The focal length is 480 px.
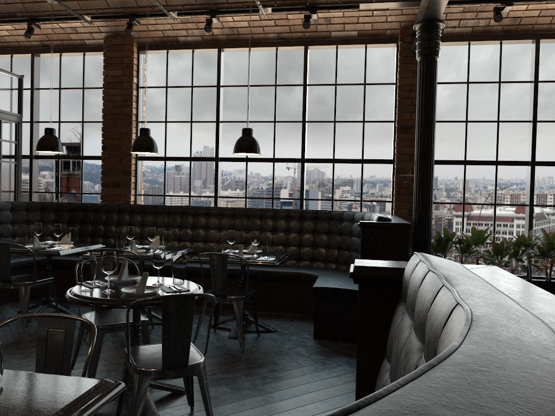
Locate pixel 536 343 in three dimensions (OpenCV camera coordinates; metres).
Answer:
(0.31, 0.16, 0.57)

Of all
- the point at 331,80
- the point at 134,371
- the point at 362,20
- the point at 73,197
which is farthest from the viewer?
the point at 73,197

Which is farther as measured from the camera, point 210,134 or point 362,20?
point 210,134

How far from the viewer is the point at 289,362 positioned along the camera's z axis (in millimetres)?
3947

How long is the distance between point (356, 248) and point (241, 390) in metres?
2.62

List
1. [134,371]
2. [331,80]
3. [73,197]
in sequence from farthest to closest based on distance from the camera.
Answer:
[73,197] → [331,80] → [134,371]

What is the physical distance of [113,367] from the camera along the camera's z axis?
374 centimetres

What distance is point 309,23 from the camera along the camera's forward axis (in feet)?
17.6

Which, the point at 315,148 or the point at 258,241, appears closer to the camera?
the point at 258,241

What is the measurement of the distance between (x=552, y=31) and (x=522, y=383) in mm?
6868

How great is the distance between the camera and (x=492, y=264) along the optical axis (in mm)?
5600

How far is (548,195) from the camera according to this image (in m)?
6.14

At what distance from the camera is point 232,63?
6.82 meters

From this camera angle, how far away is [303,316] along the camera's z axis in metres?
5.51

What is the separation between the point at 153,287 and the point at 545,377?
2767 mm

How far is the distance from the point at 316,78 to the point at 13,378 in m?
5.76

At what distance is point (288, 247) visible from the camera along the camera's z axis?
608 cm

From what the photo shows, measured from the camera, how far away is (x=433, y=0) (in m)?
4.54

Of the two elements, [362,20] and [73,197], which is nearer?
[362,20]

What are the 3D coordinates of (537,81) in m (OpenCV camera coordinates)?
(3.28, -1.59, 6.06)

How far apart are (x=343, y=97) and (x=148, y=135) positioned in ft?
9.29

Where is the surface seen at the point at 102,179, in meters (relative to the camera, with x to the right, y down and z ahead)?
(-2.55, -0.42, 6.98)

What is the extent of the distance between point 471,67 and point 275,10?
272cm
